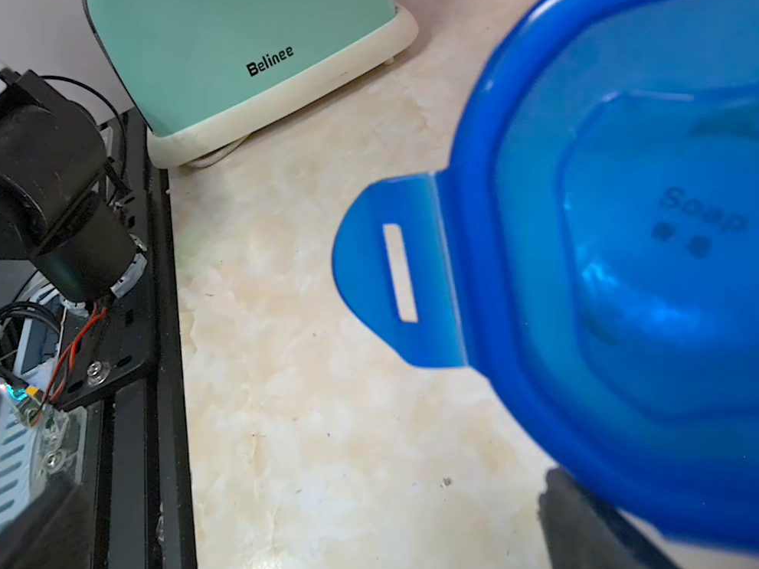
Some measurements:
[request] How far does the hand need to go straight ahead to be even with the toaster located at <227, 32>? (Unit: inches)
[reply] 15 in
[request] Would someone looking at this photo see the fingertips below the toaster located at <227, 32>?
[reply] Yes
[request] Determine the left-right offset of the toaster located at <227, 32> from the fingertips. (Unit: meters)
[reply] Left: 0.08 m
